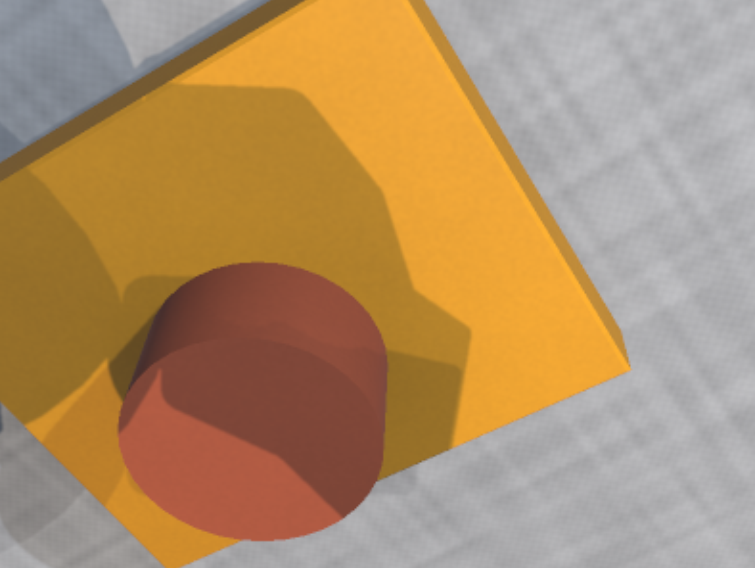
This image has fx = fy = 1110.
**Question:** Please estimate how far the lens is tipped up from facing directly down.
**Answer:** 33 degrees

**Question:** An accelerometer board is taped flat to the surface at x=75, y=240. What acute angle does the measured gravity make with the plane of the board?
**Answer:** 90 degrees

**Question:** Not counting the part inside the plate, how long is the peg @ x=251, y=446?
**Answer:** 14 mm

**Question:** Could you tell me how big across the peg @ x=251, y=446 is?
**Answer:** 28 mm

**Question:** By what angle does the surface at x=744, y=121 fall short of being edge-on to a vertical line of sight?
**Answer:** 90 degrees

